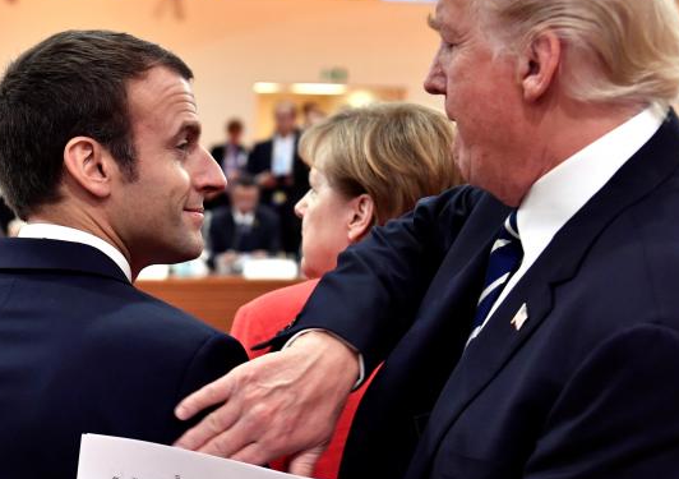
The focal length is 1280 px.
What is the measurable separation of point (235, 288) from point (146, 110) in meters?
6.77

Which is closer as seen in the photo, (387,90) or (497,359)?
(497,359)

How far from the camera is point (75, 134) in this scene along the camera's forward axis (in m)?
1.62

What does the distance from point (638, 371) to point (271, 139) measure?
12160 mm

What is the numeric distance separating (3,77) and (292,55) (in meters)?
14.2

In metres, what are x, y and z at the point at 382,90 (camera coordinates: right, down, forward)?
(0.53, -1.84, 15.95)

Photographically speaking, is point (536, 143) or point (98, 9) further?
point (98, 9)

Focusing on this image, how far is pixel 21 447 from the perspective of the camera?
4.70 feet

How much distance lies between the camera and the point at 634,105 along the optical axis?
1294mm

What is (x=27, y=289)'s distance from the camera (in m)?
1.52

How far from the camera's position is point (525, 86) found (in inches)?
50.8

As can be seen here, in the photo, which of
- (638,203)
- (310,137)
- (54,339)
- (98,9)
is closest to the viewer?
(638,203)

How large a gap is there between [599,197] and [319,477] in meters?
0.95

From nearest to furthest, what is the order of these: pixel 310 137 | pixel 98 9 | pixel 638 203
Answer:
1. pixel 638 203
2. pixel 310 137
3. pixel 98 9

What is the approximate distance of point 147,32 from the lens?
15187mm

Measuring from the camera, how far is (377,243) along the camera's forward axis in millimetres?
1686

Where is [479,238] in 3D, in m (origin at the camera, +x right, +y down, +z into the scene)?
(0.17, 0.00, 1.56)

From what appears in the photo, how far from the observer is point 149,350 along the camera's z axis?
1.45m

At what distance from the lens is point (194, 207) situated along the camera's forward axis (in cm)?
173

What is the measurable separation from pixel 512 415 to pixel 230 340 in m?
0.42

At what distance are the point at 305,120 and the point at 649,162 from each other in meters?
12.2

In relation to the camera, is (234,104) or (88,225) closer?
(88,225)

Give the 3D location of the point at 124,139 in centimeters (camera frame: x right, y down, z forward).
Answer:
(-27, -13, 164)
